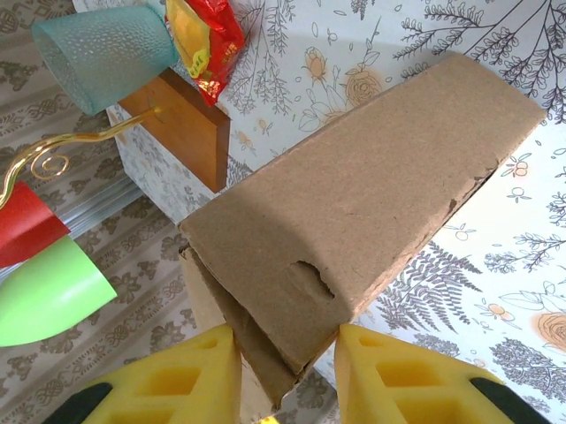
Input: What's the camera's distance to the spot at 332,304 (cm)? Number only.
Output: 9.0
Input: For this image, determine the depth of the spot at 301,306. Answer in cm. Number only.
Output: 8.8
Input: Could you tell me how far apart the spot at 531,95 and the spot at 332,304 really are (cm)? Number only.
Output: 14.3
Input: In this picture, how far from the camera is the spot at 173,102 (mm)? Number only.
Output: 358
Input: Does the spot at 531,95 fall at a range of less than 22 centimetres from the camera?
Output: Yes.
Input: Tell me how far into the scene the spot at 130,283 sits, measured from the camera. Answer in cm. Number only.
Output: 72.4
